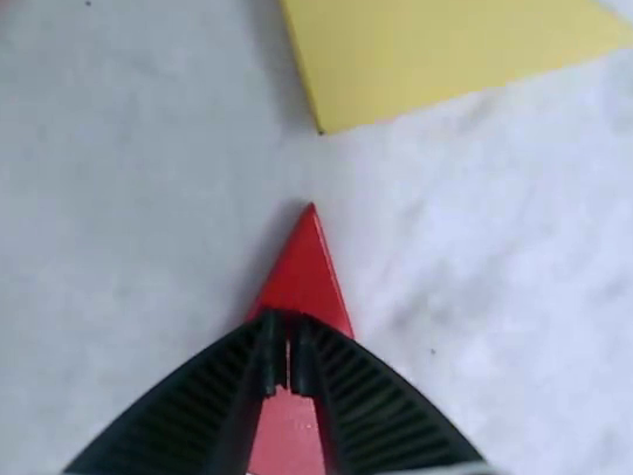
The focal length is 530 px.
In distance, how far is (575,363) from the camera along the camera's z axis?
130 millimetres

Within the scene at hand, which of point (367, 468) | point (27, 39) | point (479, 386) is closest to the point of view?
point (367, 468)

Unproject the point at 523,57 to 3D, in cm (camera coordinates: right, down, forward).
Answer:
(4.1, -3.6, 10.8)

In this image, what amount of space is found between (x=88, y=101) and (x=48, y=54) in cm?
1.1

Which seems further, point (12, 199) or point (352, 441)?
point (12, 199)

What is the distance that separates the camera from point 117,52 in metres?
0.11

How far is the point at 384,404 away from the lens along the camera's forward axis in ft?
0.31

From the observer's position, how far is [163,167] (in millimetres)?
115

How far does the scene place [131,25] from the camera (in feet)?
0.35

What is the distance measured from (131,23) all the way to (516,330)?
109 mm

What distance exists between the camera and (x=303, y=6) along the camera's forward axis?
102 mm

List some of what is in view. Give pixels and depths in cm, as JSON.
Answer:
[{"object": "red triangle", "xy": [305, 273], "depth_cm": 11.9}]

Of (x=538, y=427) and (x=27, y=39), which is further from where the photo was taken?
(x=538, y=427)

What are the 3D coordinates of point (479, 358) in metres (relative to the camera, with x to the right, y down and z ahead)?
(0.040, 0.030, 0.129)

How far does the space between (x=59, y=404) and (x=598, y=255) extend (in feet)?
0.44

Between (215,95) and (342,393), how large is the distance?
0.07m

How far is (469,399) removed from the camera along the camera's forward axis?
0.13 meters

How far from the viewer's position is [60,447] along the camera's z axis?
0.438ft
